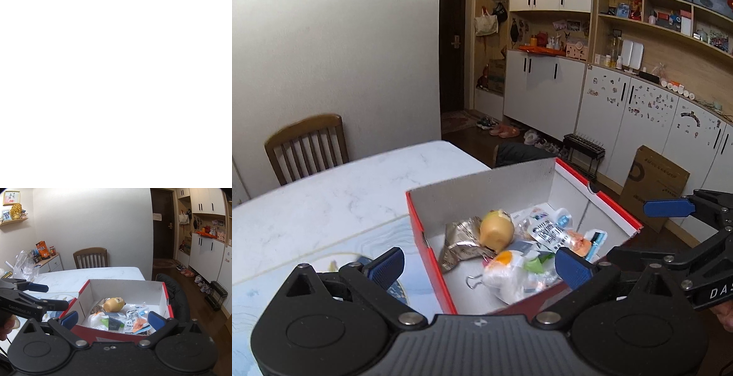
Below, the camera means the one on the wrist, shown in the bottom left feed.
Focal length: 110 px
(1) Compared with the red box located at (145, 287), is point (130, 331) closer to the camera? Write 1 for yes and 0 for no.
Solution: 1
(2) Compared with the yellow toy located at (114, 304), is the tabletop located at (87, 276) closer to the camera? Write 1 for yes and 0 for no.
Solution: 0
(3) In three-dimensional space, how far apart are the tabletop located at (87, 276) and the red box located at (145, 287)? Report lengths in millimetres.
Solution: 423 mm
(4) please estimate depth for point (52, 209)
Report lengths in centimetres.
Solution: 98.9 cm
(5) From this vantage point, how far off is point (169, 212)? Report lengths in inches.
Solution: 83.2 in
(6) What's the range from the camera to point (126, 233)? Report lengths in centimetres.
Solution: 119.8 cm
